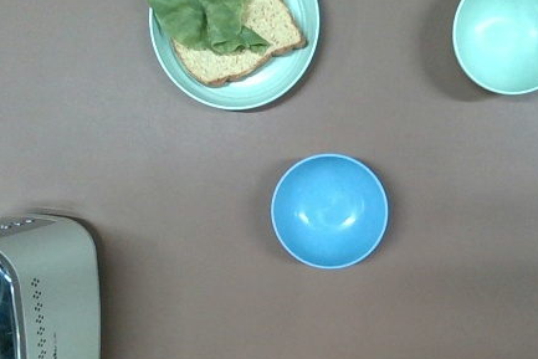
Q1. Let's figure out how wide the blue bowl at 328,200 is.
A) 48.7 cm
B) 13.8 cm
C) 25.9 cm
D) 7.3 cm
A1. B)

Q2. Estimate how far the green bowl at 518,15 lies from the blue bowl at 328,200 in the physical scene.
A) 31.0 cm
B) 67.4 cm
A2. A)

